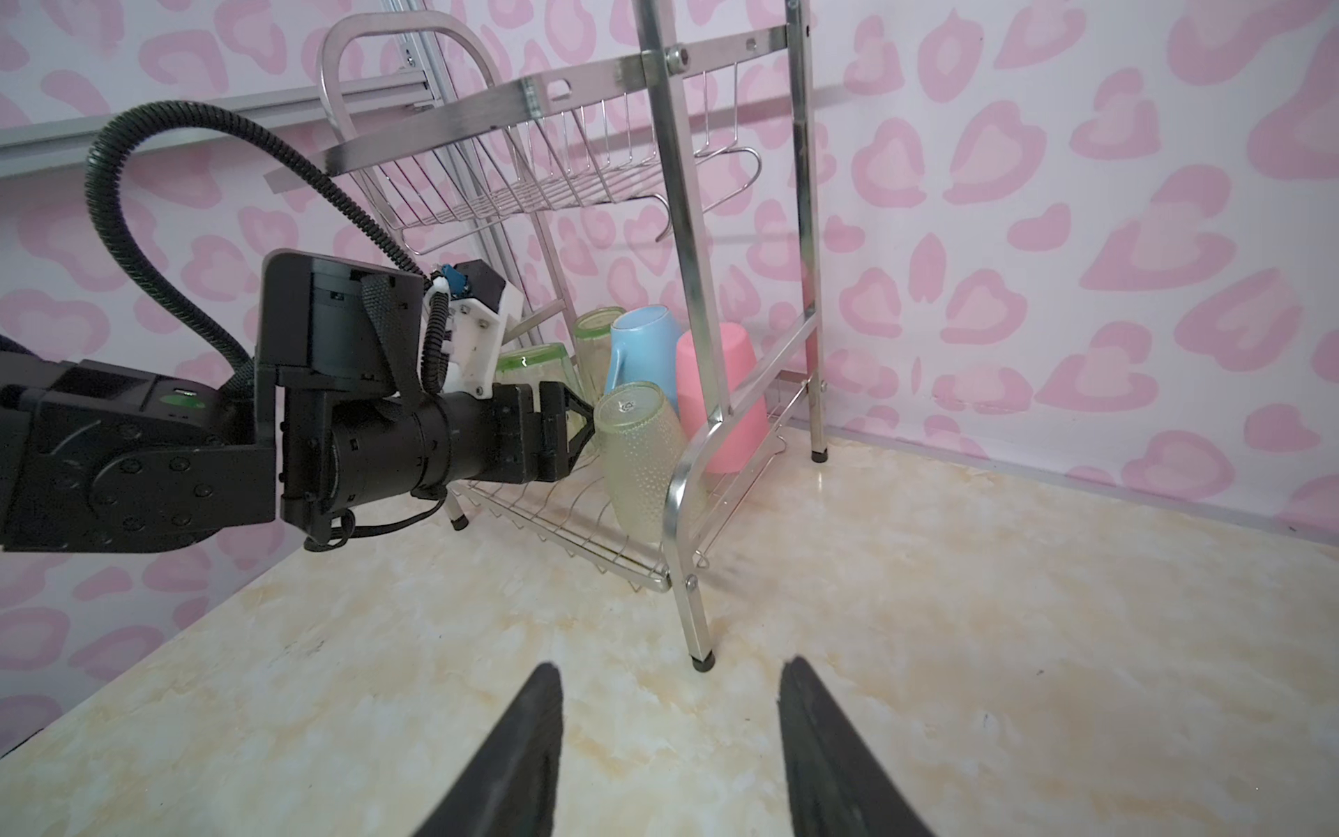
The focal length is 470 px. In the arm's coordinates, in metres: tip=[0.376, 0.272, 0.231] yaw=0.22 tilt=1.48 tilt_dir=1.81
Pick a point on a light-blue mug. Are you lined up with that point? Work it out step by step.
Light-blue mug: at (644, 333)
Spot straight below the gripper: below the picture
Gap right in the picture ≈ -0.029 m
Gap up in the picture ≈ 0.344 m
Picture right, in the arm's axes = (cos(yaw), sin(yaw)) = (cos(0.22), sin(0.22)) = (0.976, 0.218)
Picture up, in the arm's axes = (-sin(yaw), cos(yaw)) = (-0.218, 0.976)
Move = gap right × picture right + gap up × picture up = -0.029 × (0.976, 0.218) + 0.344 × (-0.218, 0.976) = (-0.103, 0.329) m
Goal = tip + move = (0.376, 0.272) + (-0.103, 0.329) = (0.273, 0.601) m
Length of the move = √((-0.103)² + 0.329²) = 0.345 m
Lined up (within 0.02 m)? 0.345 ≥ 0.02, so no
